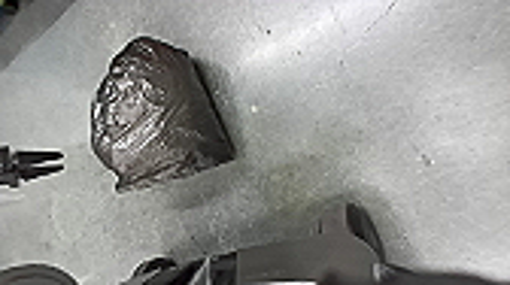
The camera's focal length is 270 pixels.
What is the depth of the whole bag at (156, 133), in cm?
56.4
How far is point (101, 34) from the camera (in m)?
0.899
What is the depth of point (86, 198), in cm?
103.1
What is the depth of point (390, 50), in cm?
50.8
